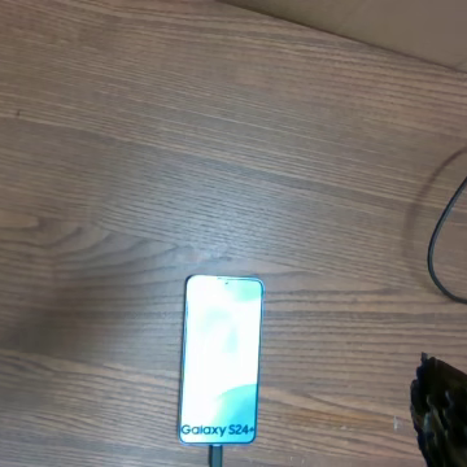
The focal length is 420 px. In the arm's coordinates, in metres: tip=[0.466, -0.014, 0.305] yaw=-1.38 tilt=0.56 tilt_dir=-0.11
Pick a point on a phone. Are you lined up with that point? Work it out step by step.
Phone: pixel (225, 299)
Where the gripper would land: (125, 294)
Offset right in the image ≈ 0.094 m
Offset up in the image ≈ -0.004 m
Image right, in the arm's axes = (cos(yaw), sin(yaw)) = (cos(-1.38), sin(-1.38)) = (0.190, -0.982)
Image up, in the arm's axes = (-sin(yaw), cos(yaw)) = (0.982, 0.190)
Move = offset right × image right + offset up × image up = 0.094 × (0.190, -0.982) + (-0.004) × (0.982, 0.190) = (0.014, -0.093) m
Goal = tip + move = (0.466, -0.014) + (0.014, -0.093) = (0.480, -0.107) m
Distance to move = √(0.014² + (-0.093)²) = 0.094 m
Lined up (within 0.02 m)? 0.094 ≥ 0.02, so no
